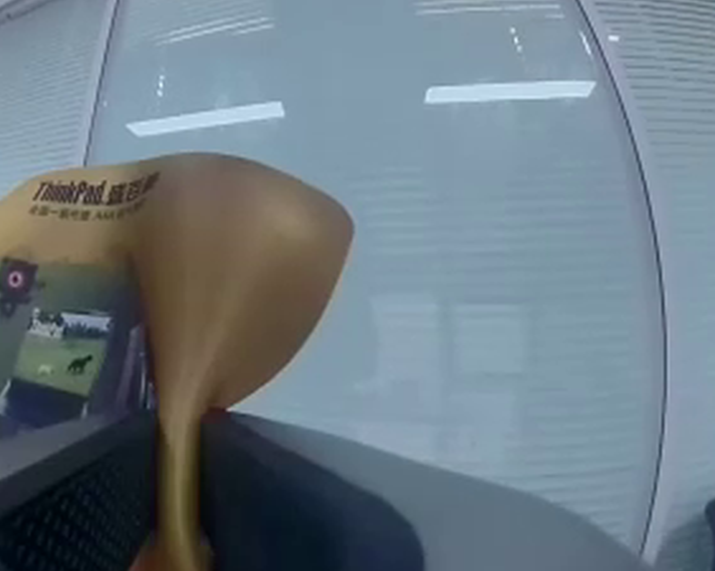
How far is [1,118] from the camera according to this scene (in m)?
0.624

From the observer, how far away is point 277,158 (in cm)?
61.4

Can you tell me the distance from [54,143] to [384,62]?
0.719 metres

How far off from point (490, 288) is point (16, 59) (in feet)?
4.123

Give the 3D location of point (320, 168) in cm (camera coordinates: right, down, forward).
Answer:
(-5.2, -18.6, 61.1)

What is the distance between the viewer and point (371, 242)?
0.601 m

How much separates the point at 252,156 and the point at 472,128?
364 millimetres

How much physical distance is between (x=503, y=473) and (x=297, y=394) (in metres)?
0.314

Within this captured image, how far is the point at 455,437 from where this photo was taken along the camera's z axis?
1.877ft

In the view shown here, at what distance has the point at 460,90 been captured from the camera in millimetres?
627

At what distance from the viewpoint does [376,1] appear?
0.646m

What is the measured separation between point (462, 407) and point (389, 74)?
20.77 inches

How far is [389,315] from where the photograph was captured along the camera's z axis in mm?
590

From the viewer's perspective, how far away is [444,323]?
589mm

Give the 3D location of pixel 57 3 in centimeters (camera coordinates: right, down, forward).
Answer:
(-77.9, -81.2, 66.5)

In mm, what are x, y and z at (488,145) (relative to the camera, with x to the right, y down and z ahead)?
(215, -208, 617)

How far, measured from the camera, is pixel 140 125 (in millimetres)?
623

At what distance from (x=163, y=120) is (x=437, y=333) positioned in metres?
0.606
